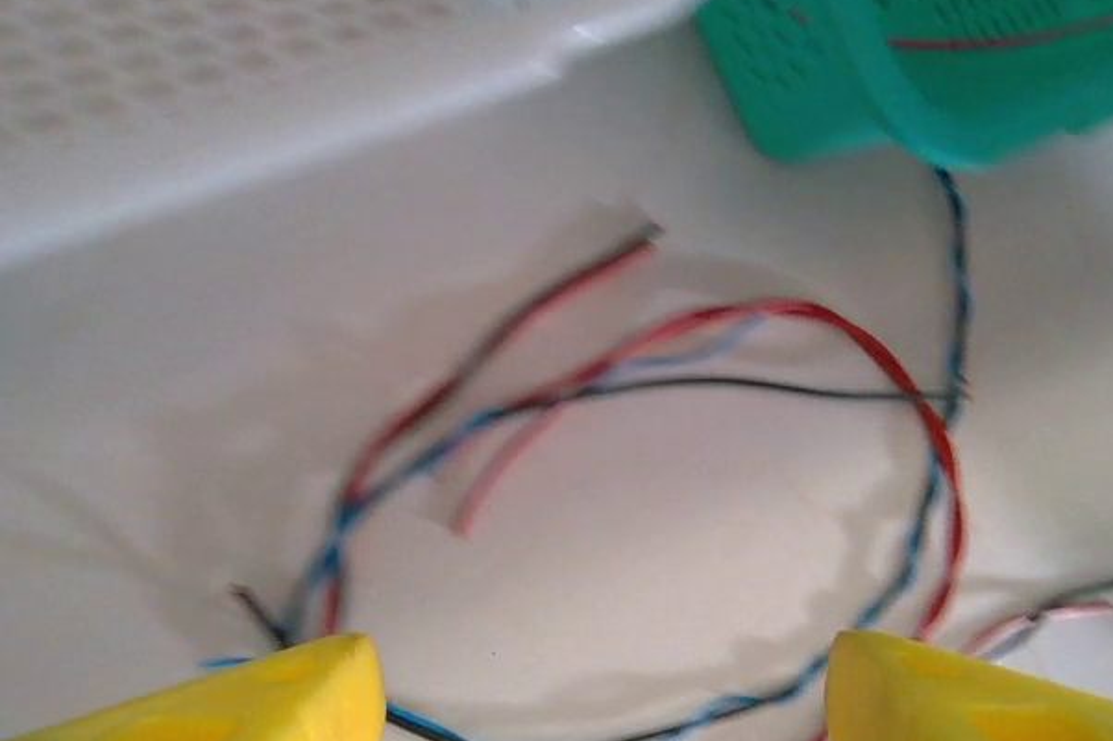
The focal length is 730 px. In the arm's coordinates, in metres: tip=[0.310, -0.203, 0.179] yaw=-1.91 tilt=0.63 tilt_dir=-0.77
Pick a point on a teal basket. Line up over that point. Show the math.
Teal basket: pixel (819, 91)
Going straight down, the gripper lands at: (465, 558)
Offset right in the picture ≈ 0.099 m
Offset up in the picture ≈ 0.143 m
Picture right, in the arm's axes = (cos(yaw), sin(yaw)) = (cos(-1.91), sin(-1.91)) = (-0.333, -0.943)
Picture up, in the arm's axes = (-sin(yaw), cos(yaw)) = (0.943, -0.333)
Move = offset right * picture right + offset up * picture up = 0.099 * (-0.333, -0.943) + 0.143 * (0.943, -0.333) = (0.102, -0.141) m
New position = tip + move = (0.310, -0.203) + (0.102, -0.141) = (0.412, -0.344) m
Distance to move = sqrt(0.102^2 + (-0.141)^2) = 0.174 m
Lined up before moving (within 0.02 m)? 0.174 >= 0.02, so no
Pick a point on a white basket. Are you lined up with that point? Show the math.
White basket: pixel (167, 82)
Going straight down, the gripper lands at: (465, 558)
Offset right in the picture ≈ -0.096 m
Offset up in the picture ≈ 0.151 m
Picture right, in the arm's axes = (cos(yaw), sin(yaw)) = (cos(-1.91), sin(-1.91)) = (-0.333, -0.943)
Picture up, in the arm's axes = (-sin(yaw), cos(yaw)) = (0.943, -0.333)
Move = offset right * picture right + offset up * picture up = -0.096 * (-0.333, -0.943) + 0.151 * (0.943, -0.333) = (0.174, 0.040) m
New position = tip + move = (0.310, -0.203) + (0.174, 0.040) = (0.484, -0.163) m
Distance to move = sqrt(0.174^2 + 0.040^2) = 0.179 m
Lined up (within 0.02 m)? 0.179 >= 0.02, so no
